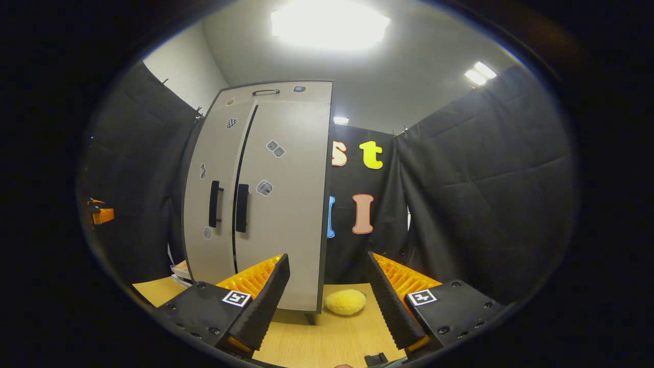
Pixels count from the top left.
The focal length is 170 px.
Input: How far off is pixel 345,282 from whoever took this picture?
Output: About 1.051 meters
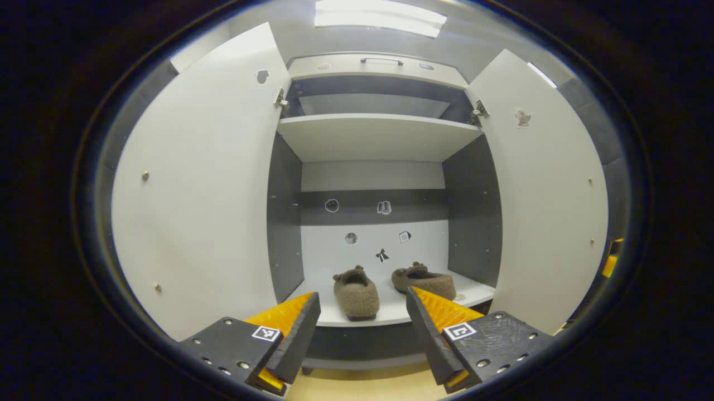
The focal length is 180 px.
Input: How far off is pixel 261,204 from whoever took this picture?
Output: About 0.278 meters
